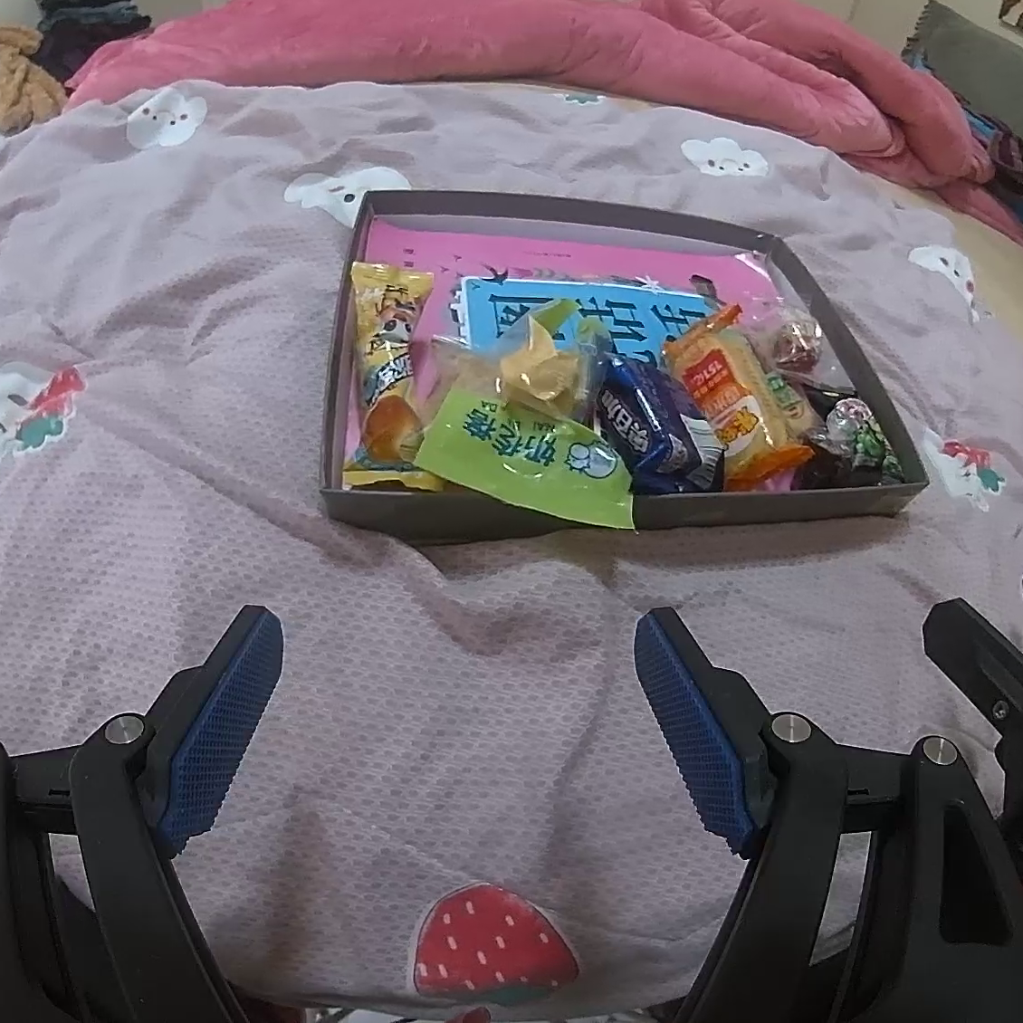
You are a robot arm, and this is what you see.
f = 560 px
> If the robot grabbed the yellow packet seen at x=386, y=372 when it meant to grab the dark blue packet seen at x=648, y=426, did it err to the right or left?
left
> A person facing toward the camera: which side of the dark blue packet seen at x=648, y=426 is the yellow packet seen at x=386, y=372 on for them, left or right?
right
